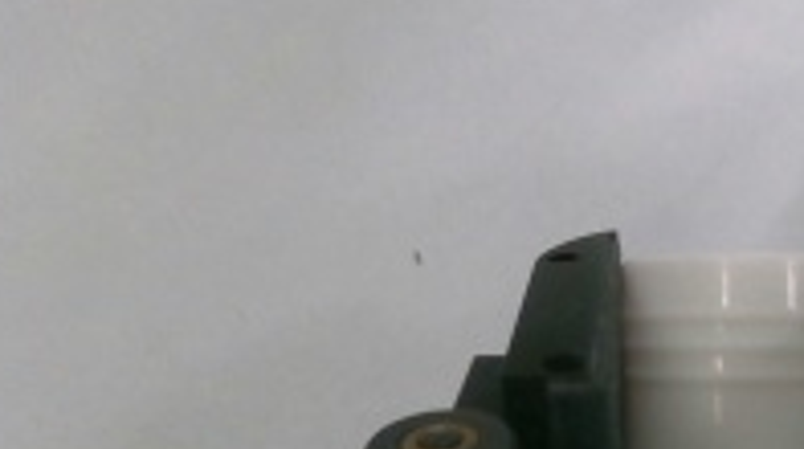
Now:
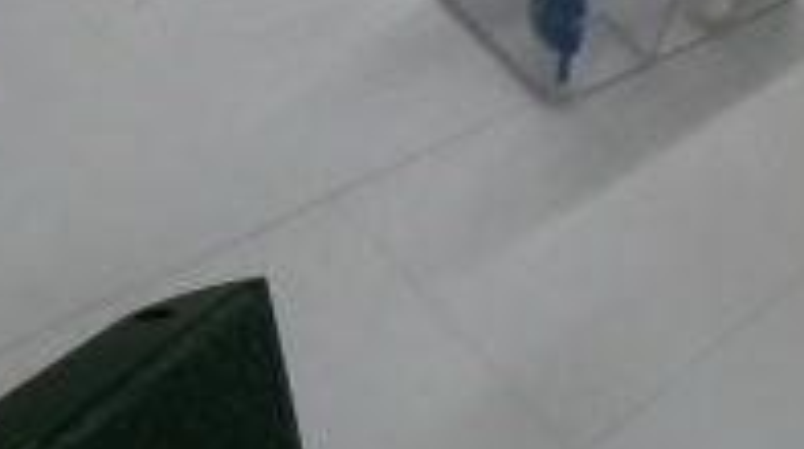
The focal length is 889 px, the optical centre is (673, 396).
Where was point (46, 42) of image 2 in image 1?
[310, 396]
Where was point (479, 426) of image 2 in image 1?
out of view
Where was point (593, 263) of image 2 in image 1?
out of view
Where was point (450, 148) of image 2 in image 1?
out of view
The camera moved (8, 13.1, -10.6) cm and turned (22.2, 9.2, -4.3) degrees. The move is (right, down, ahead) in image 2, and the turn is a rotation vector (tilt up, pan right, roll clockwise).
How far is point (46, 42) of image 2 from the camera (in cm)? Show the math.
Same point in image 1: (310, 396)
Lens distortion: small
Without the rotation = (310, 396) rotated by (-22.2, -9.2, 4.3) degrees = (79, 736)
Disparity in y = 736 − 42 = 694 px
Pixels from centre = 736 − 396 = 340 px
Depth = (focal length × move down − pixels from centre × move ahead) / disparity = (889 × 13.1 − 340 × (-10.6)) / 694 = (11645.9 − (-3604)) / 694 = 15249.9 / 694 = 22.0 cm
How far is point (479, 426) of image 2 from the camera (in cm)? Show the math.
Same point in image 1: out of view, so can't triangulate
Depth ≈ 20.5 cm
